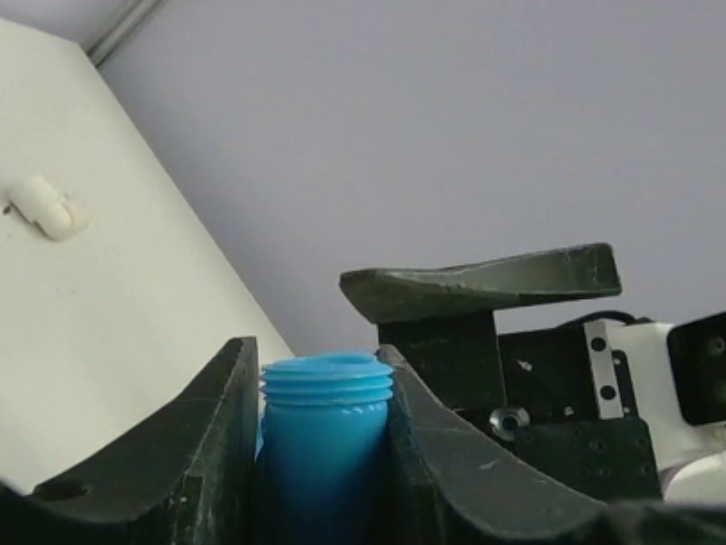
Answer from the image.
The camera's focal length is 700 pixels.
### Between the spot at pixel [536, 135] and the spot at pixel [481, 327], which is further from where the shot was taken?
The spot at pixel [536, 135]

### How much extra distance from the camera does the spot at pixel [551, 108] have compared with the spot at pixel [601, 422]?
54.1 cm

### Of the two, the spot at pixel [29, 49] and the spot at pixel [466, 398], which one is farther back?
The spot at pixel [29, 49]

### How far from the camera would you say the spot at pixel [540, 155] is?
82.5 cm

